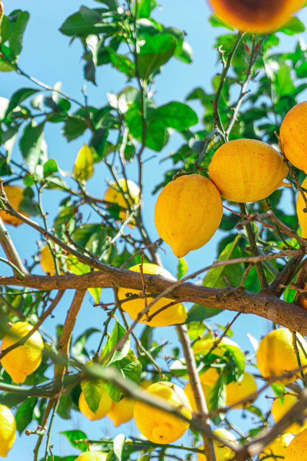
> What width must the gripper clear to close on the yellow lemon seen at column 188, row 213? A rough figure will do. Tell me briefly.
Around 7 centimeters across.
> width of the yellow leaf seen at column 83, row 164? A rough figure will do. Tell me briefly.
Approximately 3 centimeters.
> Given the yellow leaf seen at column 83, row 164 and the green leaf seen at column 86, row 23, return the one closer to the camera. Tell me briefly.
Should be the green leaf.
